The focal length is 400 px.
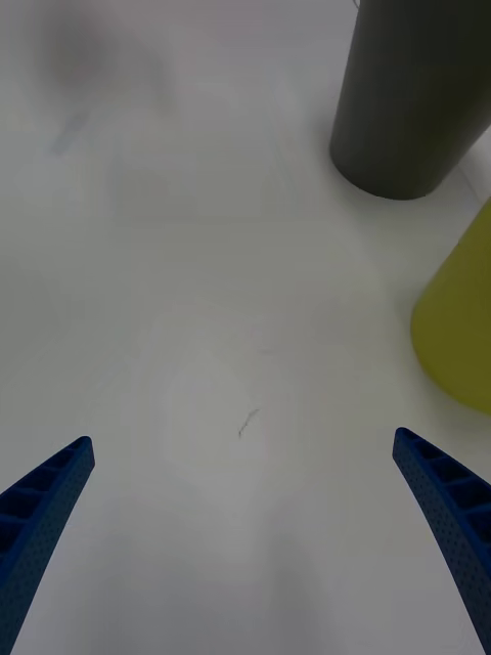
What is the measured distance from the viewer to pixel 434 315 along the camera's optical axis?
361mm

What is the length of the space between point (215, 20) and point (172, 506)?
2.314 feet

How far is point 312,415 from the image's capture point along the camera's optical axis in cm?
36.0

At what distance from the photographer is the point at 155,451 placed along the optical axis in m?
0.333

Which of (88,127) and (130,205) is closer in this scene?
(130,205)

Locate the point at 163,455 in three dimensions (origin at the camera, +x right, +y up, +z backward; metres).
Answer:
(-0.064, -0.104, -0.332)

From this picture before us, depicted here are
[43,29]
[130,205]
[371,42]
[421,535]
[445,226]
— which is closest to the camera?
[421,535]

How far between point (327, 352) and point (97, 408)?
0.216 meters

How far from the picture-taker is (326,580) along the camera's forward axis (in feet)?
0.992

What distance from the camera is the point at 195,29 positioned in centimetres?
61.6

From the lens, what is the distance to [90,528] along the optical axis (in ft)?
0.985

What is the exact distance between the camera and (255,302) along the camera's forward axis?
0.407m

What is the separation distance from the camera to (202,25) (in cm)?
62.3

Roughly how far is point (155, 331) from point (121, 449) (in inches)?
4.42

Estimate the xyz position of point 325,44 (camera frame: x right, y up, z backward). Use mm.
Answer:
(134, 453, -628)

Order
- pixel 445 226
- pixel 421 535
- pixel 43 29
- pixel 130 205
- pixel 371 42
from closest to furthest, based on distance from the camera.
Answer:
pixel 421 535
pixel 371 42
pixel 130 205
pixel 445 226
pixel 43 29

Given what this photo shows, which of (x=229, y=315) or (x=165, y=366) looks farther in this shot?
(x=229, y=315)

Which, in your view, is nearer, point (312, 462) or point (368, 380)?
point (312, 462)

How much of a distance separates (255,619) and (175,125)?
53.3cm

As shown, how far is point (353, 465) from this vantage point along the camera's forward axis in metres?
0.343

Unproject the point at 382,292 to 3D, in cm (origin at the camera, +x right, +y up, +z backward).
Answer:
(14.9, 4.1, -42.6)

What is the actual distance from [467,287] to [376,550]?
0.217 m

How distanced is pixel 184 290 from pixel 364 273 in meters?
0.194
